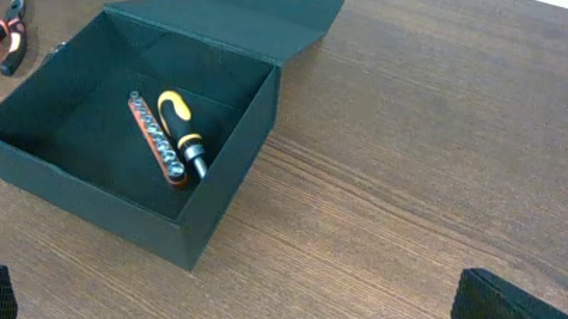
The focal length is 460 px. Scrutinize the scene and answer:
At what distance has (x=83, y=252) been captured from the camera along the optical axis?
37.7 centimetres

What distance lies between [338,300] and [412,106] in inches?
9.34

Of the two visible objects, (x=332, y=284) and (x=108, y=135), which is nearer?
(x=332, y=284)

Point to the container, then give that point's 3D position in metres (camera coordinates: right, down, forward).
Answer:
(90, 189), at (-0.142, 0.022, 0.325)

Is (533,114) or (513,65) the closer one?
(533,114)

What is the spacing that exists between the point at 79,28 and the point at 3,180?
23.1cm

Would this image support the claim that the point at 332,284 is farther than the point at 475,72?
No

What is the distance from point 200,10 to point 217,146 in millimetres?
180

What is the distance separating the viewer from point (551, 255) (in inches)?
16.64

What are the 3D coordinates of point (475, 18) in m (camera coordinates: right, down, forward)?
(0.252, -0.186, 0.617)

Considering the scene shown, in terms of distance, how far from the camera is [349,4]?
0.614 meters

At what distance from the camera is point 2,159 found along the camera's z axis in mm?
357

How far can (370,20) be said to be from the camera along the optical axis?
0.598 meters

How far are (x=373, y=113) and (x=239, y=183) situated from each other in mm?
172

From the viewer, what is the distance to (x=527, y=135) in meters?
0.502

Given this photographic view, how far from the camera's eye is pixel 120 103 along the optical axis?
0.471 metres

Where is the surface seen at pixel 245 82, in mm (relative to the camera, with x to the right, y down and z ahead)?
(-39, -77, 446)

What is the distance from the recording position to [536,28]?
61.4 cm
